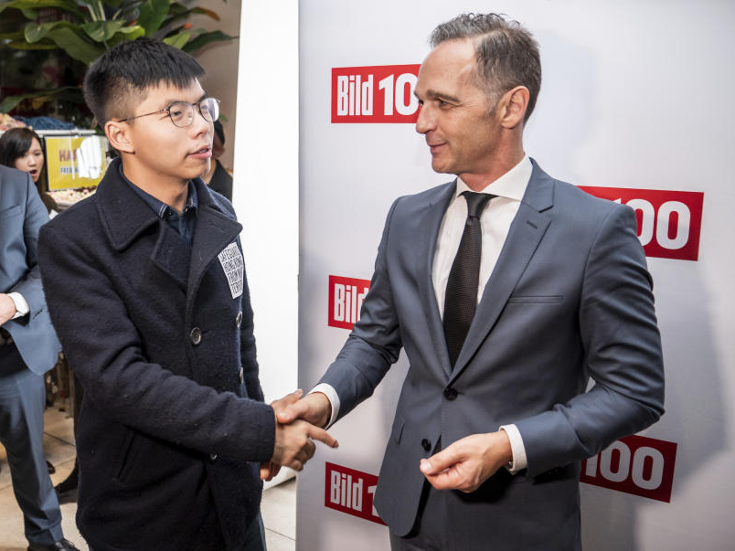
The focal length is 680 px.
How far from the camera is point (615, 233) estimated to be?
53.0 inches

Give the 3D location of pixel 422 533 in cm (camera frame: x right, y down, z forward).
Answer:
(12, 58, 153)

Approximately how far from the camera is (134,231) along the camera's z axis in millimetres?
1457

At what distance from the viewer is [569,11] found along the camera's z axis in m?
1.90

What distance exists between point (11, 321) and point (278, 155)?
128cm

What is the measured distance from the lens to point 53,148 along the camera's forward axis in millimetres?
4702

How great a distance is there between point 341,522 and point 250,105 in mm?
1746

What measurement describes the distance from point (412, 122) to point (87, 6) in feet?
14.2

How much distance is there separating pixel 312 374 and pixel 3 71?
4456 millimetres

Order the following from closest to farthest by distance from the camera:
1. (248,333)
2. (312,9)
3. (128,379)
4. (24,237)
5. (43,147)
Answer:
(128,379), (248,333), (312,9), (24,237), (43,147)

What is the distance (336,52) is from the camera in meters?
2.26

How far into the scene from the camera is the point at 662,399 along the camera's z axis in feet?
4.55

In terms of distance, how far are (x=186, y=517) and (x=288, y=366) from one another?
1741 mm

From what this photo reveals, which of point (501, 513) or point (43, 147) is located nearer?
point (501, 513)

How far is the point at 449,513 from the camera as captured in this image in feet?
4.83

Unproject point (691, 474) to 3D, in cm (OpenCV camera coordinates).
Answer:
(92, 57, 194)

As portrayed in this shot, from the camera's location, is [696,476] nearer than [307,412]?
No

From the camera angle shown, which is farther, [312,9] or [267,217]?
[267,217]

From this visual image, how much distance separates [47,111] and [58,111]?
97 mm

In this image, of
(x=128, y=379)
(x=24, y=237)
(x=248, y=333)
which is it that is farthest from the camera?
(x=24, y=237)

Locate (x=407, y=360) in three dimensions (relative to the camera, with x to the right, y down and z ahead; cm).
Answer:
(14, 29, 230)

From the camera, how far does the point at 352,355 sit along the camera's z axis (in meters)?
1.70

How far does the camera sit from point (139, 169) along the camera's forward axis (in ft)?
5.19
